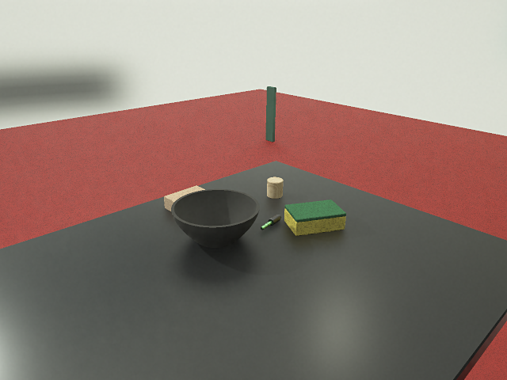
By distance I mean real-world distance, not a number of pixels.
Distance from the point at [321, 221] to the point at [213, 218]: 193 millimeters
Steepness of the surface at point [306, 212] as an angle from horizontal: 0°
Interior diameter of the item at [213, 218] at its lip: 138 millimeters
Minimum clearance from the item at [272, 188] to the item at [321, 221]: 96 millimeters
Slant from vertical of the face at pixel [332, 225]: 0°
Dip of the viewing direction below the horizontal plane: 23°
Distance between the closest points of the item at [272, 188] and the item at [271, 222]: 91 millimeters
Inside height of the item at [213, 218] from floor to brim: 55 millimeters
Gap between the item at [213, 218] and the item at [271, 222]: 27 millimeters
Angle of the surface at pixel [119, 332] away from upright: 90°
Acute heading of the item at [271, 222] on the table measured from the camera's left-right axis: 54°
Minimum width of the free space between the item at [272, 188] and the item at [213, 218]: 120 millimeters
